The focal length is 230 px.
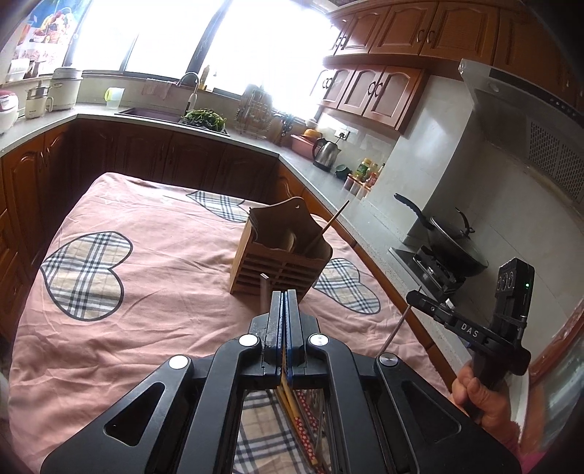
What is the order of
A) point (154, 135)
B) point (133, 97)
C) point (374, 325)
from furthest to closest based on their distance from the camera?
1. point (133, 97)
2. point (154, 135)
3. point (374, 325)

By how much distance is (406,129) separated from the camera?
0.945 metres

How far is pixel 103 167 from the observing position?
3.469 feet

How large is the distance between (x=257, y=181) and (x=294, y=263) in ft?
4.054

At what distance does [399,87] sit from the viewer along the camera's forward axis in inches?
36.21

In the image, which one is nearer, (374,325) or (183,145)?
(374,325)

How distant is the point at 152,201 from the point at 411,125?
1.195 metres

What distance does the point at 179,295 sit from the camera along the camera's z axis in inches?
13.06

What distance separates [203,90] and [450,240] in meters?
1.894

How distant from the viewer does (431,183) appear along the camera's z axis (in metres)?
0.822

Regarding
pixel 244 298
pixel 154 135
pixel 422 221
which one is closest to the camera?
pixel 244 298

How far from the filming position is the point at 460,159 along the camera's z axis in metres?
0.732

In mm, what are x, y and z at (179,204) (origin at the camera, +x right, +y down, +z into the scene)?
(-269, -93, 552)

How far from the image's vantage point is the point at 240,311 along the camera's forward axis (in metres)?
0.364

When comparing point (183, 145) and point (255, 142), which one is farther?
point (255, 142)

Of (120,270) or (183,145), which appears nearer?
(120,270)

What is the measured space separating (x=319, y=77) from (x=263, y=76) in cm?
51.9

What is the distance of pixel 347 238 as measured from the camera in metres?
0.834

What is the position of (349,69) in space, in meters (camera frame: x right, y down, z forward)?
(0.512, -1.277, 1.281)

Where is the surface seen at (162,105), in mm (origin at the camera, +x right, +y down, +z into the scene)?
(-946, -1067, 1388)

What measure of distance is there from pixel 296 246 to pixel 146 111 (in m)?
1.684

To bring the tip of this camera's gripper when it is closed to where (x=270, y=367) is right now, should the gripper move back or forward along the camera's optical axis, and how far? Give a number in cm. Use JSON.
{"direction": "back", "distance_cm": 5.9}

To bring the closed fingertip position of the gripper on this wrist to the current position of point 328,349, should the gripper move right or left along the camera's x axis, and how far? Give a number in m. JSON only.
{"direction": "right", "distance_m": 0.018}

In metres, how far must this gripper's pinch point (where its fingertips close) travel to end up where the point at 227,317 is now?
0.246

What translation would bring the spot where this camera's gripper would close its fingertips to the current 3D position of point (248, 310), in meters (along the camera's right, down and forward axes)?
(-0.056, 0.088, 0.245)

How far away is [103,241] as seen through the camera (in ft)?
1.087

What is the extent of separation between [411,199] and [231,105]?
153.4 centimetres
